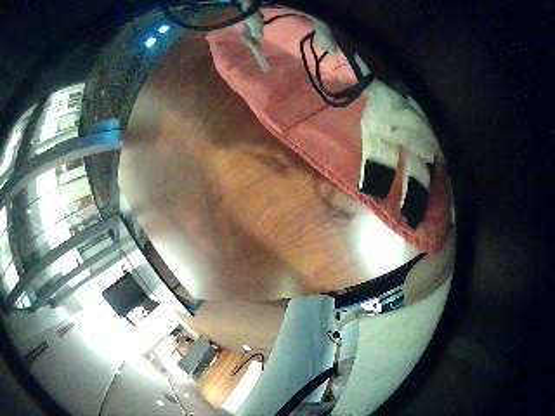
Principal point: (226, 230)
Does the surface at <309, 288> or the surface at <179, 167> sit farther from the camera? Answer: surface at <179, 167>
Relative to the camera, is the surface at <259, 250> nearer than the surface at <250, 305>? Write 1 for yes and 0 for no. Answer: 1
Tell me how far into the scene the surface at <309, 274> sits, measured from the camera. Give it in m. Number only. Answer: 0.186
how far away is the surface at <306, 137> from the camera in this shot
Give it in m. Number only. Answer: 0.077
What's the distance from my viewpoint to the surface at <207, 297>, in m? Number only. Answer: 0.423
What's the as-the-crow-flies distance from the surface at <259, 250> to the surface at <306, 137>, in m? Number only. Answer: 0.178
